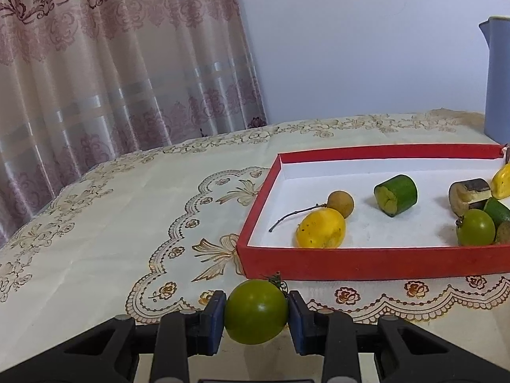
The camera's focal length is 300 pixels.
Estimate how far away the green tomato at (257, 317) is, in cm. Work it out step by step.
Real span ≈ 3.0 cm
Edge pixels: (250, 279), (262, 343)
Span in the image = √((262 - 250)² + (343 - 279)²) = 65 px
Depth = focal length × real span / span in the image = 300 × 3.0 / 65 = 13.8 cm
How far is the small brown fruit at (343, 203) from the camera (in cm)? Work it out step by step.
Real span ≈ 2.7 cm
Edge pixels: (329, 194), (353, 210)
Span in the image = √((353 - 329)² + (210 - 194)²) = 29 px
Depth = focal length × real span / span in the image = 300 × 2.7 / 29 = 27.9 cm
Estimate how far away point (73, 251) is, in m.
0.34
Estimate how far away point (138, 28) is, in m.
0.75
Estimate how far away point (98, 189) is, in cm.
52.5
